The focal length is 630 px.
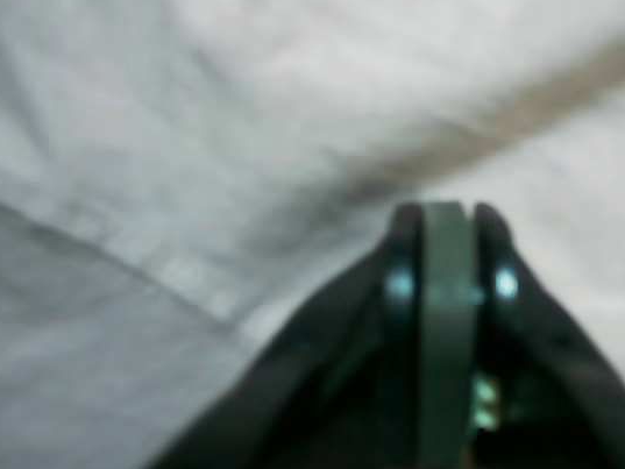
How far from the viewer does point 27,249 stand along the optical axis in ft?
0.453

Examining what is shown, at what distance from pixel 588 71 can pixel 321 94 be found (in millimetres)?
53

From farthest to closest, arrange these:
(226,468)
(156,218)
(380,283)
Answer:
(156,218)
(380,283)
(226,468)

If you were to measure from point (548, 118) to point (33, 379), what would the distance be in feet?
0.382

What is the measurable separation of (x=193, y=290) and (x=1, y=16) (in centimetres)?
6.3

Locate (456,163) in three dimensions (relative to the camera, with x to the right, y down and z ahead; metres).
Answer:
(0.029, -0.014, 0.125)

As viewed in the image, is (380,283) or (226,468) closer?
(226,468)

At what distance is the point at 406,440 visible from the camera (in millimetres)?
101

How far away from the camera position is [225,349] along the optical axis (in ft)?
0.433

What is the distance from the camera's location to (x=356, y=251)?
129mm

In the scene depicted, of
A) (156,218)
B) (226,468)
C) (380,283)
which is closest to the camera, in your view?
(226,468)

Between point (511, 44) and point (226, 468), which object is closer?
point (226, 468)

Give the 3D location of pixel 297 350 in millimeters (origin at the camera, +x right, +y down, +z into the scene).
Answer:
(-2, 16, 86)

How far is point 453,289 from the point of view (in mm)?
92

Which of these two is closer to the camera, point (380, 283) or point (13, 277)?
point (380, 283)

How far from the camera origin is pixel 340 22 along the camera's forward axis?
12.8 centimetres

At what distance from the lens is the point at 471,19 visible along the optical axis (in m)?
0.124

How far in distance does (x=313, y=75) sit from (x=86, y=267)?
0.193 ft

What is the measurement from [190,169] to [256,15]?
32mm

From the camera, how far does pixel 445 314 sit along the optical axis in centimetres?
9.1

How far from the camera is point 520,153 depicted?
4.84 inches

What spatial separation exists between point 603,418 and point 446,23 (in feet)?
0.283

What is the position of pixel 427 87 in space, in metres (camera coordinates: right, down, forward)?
(0.023, -0.029, 0.125)
